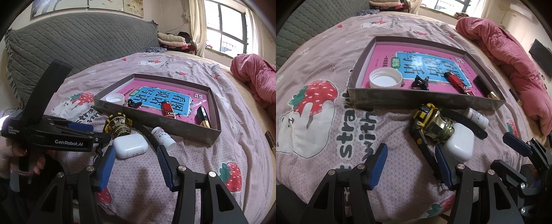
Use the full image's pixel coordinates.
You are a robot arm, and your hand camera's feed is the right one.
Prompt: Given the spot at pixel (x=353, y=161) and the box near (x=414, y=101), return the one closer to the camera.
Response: the spot at pixel (x=353, y=161)

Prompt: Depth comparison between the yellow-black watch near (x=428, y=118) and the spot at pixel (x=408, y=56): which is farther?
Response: the spot at pixel (x=408, y=56)

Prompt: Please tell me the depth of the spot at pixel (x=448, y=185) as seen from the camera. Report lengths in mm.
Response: 68 millimetres

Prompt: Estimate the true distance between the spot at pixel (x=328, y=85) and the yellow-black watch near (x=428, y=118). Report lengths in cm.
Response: 17.5 centimetres

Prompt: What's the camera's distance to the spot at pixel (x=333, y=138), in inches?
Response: 4.1 inches

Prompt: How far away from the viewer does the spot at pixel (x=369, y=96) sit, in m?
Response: 0.123 metres

